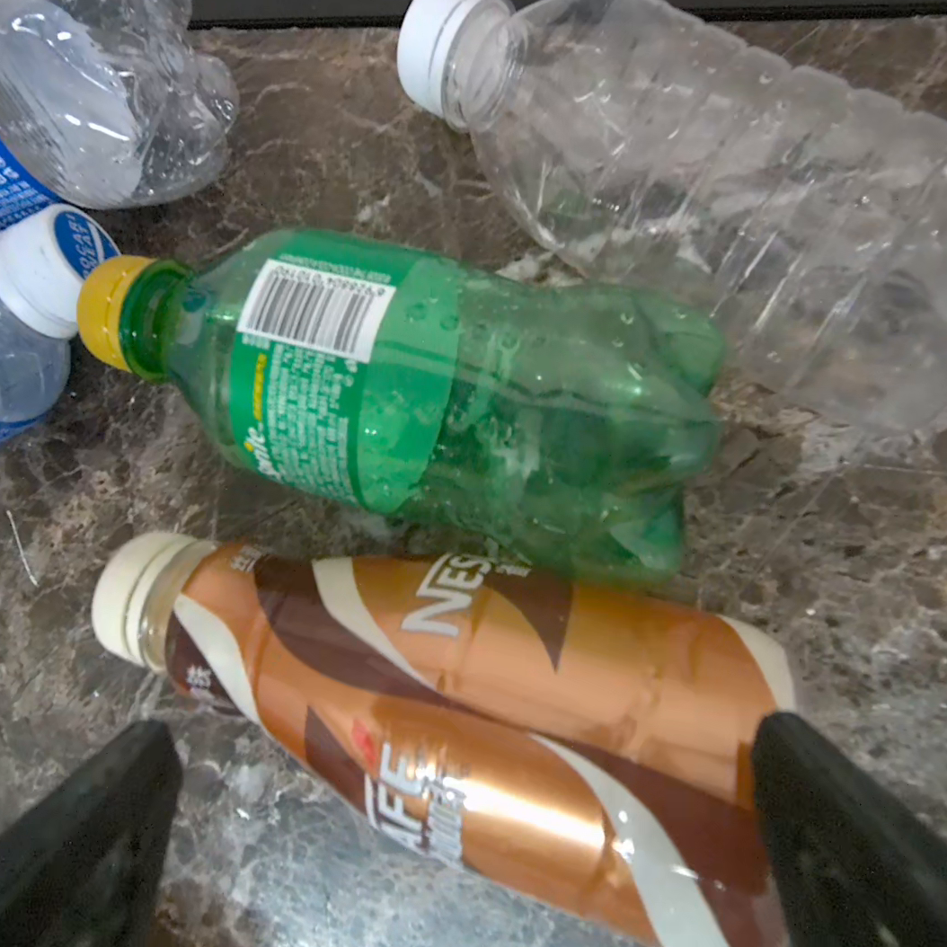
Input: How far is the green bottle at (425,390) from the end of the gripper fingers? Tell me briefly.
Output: Around 5.9 cm to the green bottle at (425,390).
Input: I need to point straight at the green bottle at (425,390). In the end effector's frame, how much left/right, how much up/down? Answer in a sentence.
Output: It's 0.6 cm left and 3.6 cm up in the gripper's frame.
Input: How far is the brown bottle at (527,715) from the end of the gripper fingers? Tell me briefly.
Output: Around 1.9 cm to the brown bottle at (527,715).
